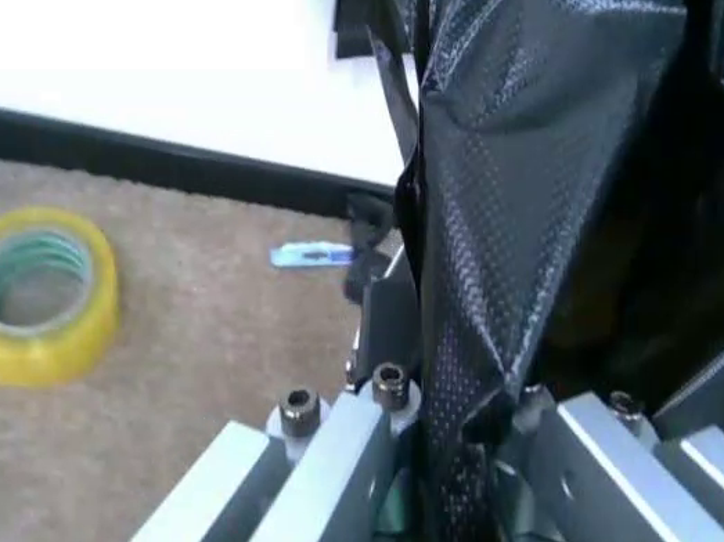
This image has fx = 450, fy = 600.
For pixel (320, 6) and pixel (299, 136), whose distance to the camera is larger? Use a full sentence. In terms of distance to the camera, between pixel (320, 6) and pixel (299, 136) the larger belongs to pixel (299, 136).
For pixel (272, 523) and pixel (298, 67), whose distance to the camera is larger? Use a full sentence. In terms of distance to the camera, between pixel (272, 523) and pixel (298, 67) the larger belongs to pixel (298, 67).
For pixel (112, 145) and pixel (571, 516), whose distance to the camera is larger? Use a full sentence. In terms of distance to the camera, between pixel (112, 145) and pixel (571, 516) the larger belongs to pixel (112, 145).
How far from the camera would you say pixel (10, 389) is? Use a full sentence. In this image, the depth of pixel (10, 389) is roughly 40.5 centimetres.
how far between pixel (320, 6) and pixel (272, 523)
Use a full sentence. The straight-line distance between pixel (320, 6) and pixel (272, 523) is 42.1 centimetres.
